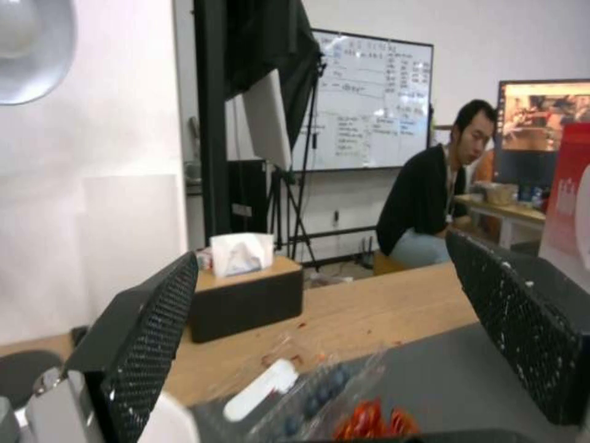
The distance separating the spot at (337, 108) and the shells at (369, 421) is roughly 94.0 in.
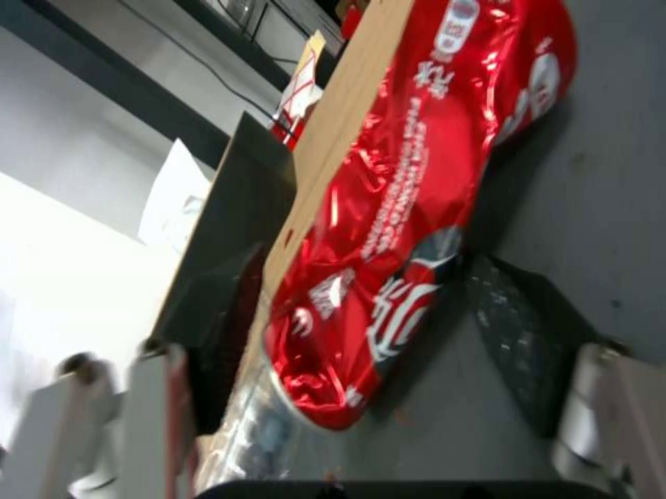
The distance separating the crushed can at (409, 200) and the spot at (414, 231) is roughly 0.3 in.
